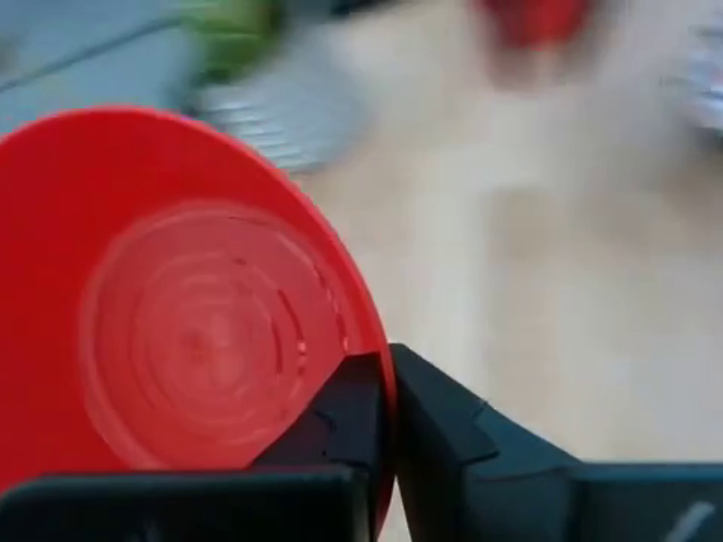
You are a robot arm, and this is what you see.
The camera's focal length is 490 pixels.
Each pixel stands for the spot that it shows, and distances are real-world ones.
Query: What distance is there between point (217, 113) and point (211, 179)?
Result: About 0.360 m
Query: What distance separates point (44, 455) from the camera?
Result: About 0.132 m
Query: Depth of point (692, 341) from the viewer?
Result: About 0.308 m
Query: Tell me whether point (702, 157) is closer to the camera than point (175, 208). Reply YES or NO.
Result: NO
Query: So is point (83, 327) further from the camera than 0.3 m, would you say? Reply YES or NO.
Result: NO
